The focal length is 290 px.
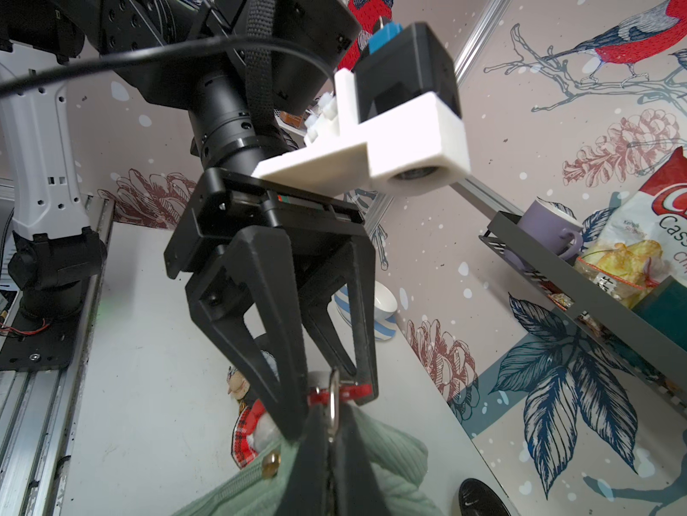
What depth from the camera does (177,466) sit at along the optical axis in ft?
1.211

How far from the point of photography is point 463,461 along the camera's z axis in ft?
2.020

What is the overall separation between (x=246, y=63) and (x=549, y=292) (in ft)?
1.748

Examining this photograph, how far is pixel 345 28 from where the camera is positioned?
0.496 feet

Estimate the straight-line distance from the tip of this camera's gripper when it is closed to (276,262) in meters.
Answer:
0.058

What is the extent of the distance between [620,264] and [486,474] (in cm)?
45.9

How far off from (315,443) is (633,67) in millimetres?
826

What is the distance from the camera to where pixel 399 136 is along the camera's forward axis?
9.9cm

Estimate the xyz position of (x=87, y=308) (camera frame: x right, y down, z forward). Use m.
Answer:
(-0.420, 0.076, 0.453)

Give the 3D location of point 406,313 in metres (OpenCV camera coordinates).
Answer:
(0.191, 0.158, 0.900)

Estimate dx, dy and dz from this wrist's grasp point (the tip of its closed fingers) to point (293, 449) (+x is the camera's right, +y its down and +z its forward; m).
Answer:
(-0.016, 0.022, 0.020)

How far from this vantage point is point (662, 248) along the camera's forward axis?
438 millimetres

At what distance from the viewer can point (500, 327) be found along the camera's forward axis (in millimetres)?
708

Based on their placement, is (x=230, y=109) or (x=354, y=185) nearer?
(x=354, y=185)

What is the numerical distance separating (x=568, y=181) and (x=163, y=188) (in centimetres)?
91.6

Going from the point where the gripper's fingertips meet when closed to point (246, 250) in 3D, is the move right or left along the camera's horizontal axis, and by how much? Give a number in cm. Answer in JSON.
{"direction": "left", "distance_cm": 3.4}

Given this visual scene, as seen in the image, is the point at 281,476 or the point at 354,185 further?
the point at 354,185

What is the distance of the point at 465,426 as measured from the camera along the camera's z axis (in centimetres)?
72.8

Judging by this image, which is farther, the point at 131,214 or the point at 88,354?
the point at 131,214

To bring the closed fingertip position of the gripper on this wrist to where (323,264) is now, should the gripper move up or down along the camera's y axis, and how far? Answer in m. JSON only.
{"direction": "up", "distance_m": 0.046}

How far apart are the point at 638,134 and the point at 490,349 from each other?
19.05 inches

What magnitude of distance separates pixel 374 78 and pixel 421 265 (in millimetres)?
813

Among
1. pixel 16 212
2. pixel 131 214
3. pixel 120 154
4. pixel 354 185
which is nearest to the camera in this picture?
pixel 354 185

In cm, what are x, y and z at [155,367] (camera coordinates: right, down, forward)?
(-29.8, 16.0, 44.3)

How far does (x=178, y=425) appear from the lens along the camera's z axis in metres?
0.402

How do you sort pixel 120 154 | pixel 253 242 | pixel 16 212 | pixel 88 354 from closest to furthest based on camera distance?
pixel 253 242 → pixel 16 212 → pixel 88 354 → pixel 120 154

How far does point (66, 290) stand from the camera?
39.1cm
